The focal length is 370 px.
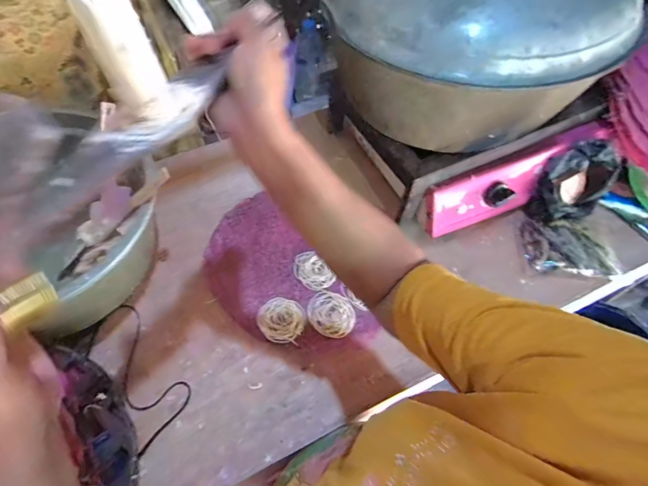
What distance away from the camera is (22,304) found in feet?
0.698

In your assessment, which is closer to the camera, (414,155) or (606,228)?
(414,155)

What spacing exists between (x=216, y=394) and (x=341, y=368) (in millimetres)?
199

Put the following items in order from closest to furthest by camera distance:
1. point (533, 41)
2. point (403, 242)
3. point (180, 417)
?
point (403, 242) → point (533, 41) → point (180, 417)

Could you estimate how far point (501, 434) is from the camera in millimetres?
253

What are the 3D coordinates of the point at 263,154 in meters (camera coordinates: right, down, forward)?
(-0.054, -0.077, 0.316)

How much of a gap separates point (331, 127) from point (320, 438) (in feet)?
2.117

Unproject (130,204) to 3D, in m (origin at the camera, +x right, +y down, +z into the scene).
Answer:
(-0.298, -0.059, 0.533)

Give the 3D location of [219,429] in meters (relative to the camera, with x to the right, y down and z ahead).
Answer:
(-0.153, 0.270, 0.515)

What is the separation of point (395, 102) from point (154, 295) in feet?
1.691

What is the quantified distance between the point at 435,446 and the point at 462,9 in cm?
48.4

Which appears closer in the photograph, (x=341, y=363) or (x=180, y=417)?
(x=180, y=417)

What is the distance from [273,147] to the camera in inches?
12.30

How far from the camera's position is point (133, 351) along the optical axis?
1.842 ft

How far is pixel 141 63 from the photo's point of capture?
235 mm

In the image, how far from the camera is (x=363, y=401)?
0.572 metres

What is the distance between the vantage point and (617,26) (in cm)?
50.4

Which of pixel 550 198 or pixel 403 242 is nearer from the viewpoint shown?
pixel 403 242

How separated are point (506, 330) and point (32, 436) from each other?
1.073 ft

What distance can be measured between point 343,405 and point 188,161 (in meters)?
0.565

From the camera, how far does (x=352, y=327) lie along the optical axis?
0.616 metres

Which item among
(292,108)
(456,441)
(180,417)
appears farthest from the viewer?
(292,108)

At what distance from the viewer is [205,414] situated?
1.720 ft
